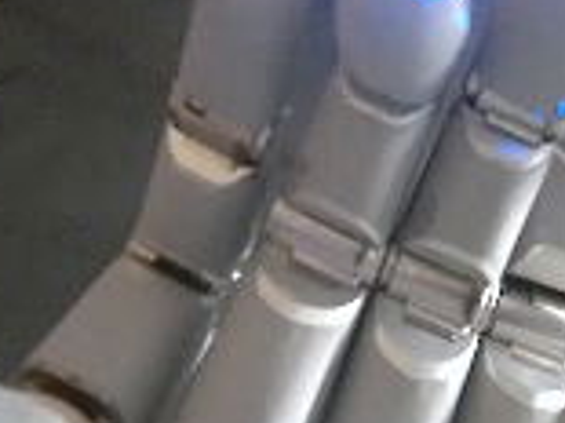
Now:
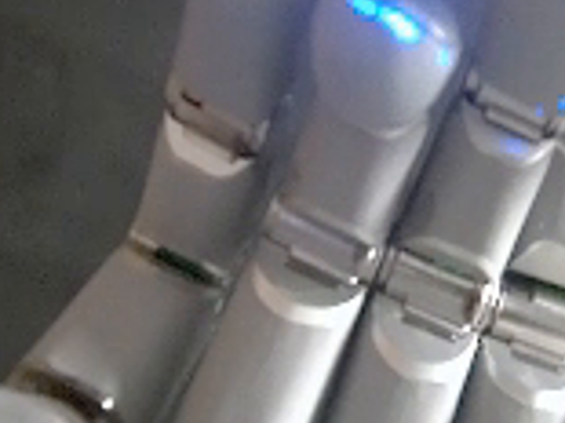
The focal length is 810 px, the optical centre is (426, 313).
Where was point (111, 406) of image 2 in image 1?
on the gripper
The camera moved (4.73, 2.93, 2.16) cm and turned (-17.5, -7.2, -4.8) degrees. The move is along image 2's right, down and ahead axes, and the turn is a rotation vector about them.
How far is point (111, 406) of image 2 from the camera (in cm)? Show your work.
Match in image 1: it moves with the camera, so can't triangulate
Depth ≈ 9.7 cm
